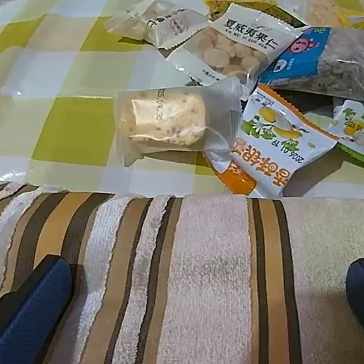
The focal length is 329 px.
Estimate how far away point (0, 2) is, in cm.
31.0
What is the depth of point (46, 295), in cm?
8.8
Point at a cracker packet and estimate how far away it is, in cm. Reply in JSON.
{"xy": [161, 122], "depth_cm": 19.2}
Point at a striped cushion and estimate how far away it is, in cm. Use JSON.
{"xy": [214, 277], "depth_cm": 10.9}
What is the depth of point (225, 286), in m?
0.107
